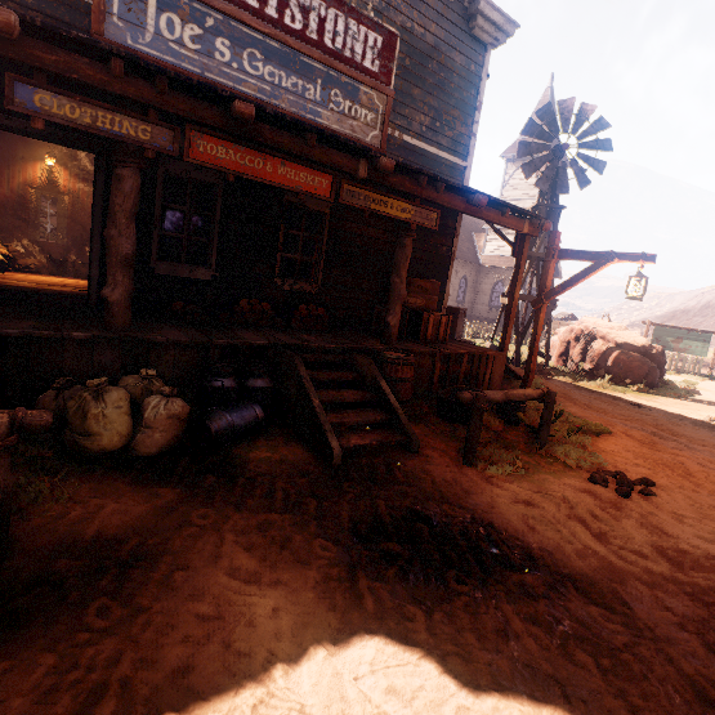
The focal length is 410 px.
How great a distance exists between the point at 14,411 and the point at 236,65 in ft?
13.8

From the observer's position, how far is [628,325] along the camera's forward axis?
6184 centimetres

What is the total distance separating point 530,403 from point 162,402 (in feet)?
22.5

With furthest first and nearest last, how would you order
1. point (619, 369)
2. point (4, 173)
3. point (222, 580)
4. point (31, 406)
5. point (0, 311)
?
point (619, 369), point (4, 173), point (0, 311), point (31, 406), point (222, 580)

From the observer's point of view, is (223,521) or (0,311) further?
(0,311)

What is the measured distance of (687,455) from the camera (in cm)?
675

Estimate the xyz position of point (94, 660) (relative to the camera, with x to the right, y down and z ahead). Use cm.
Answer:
(-126, 145, 206)

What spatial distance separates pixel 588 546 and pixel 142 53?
631 centimetres

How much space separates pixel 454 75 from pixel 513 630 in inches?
390

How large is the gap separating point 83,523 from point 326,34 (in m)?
7.98

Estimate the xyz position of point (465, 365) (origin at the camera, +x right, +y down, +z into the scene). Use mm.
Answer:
(2111, 141, 8005)

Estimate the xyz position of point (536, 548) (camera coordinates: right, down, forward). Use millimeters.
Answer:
(1515, 1607, 3515)

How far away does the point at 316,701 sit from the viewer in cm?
200

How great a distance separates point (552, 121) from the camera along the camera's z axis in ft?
40.1

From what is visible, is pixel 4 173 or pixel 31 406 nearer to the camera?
pixel 31 406

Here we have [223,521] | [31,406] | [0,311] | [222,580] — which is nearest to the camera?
[222,580]

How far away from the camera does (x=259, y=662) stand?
84.6 inches

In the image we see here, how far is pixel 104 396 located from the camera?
3958mm

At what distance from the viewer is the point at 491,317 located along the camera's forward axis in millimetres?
32322

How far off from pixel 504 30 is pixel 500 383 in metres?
7.74

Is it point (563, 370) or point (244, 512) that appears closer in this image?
point (244, 512)

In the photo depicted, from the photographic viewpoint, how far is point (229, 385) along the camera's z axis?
194 inches

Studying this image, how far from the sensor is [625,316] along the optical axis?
6519 centimetres
